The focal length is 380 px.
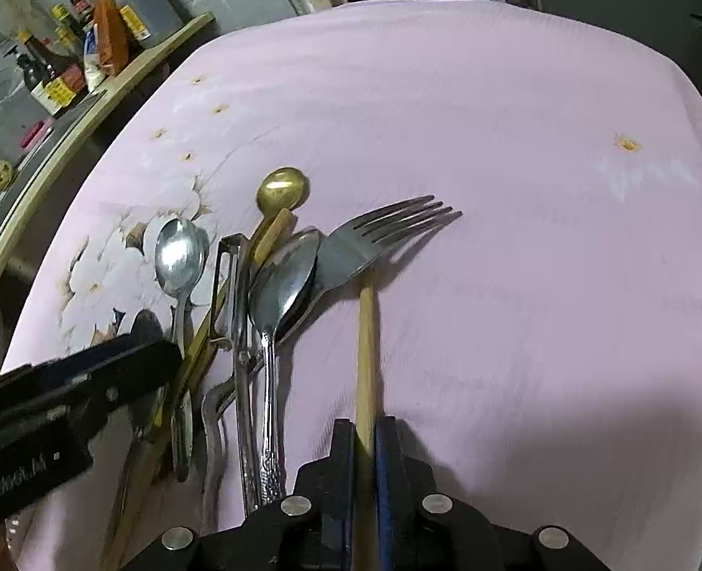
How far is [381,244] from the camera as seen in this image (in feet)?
0.47

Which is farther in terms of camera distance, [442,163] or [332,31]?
[332,31]

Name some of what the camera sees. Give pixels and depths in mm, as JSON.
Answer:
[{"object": "wooden chopstick", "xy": [367, 349], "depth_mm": 130}, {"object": "pink tabletop", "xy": [540, 286], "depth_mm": 125}]

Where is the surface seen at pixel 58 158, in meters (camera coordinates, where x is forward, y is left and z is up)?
(0.440, 0.451, 0.215)

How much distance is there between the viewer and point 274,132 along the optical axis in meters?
0.22

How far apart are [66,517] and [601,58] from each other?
0.43 metres

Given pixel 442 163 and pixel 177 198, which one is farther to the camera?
pixel 177 198

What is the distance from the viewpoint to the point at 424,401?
0.12 metres

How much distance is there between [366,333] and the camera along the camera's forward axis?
133mm

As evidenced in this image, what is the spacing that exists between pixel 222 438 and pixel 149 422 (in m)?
0.04

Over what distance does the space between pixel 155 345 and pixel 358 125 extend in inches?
5.95

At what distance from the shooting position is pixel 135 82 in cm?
51.2

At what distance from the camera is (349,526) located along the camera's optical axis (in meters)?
0.07

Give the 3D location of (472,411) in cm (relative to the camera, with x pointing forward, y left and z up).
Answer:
(11.2, -3.9, -3.9)

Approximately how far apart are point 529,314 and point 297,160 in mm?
143

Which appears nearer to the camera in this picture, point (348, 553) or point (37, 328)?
point (348, 553)

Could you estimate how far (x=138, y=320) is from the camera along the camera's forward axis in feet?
0.54

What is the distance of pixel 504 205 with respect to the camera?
0.483ft
